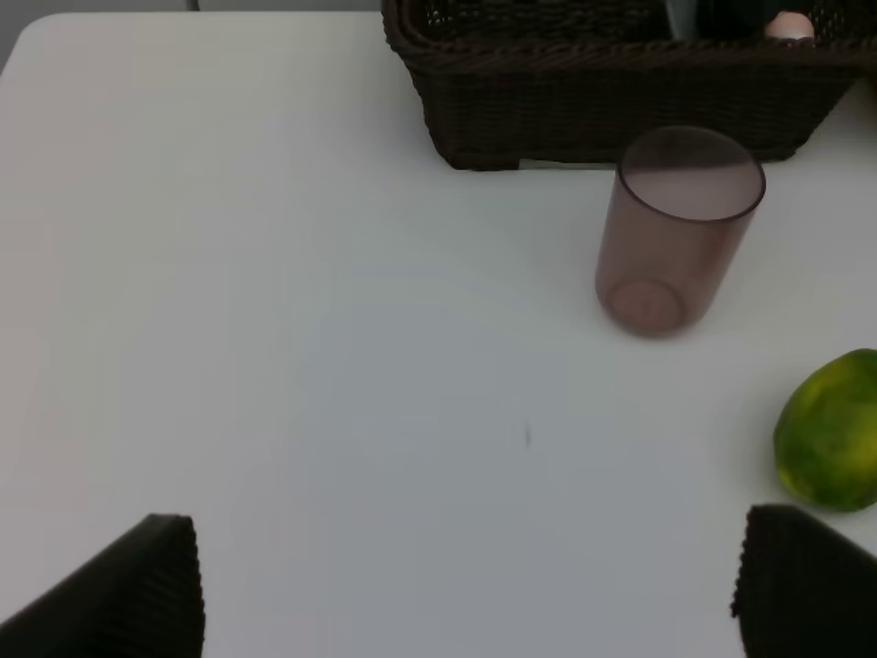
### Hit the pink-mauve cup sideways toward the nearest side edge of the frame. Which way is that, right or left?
right

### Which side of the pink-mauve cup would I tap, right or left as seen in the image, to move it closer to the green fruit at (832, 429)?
left

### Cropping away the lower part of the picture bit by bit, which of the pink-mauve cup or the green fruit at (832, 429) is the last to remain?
the pink-mauve cup

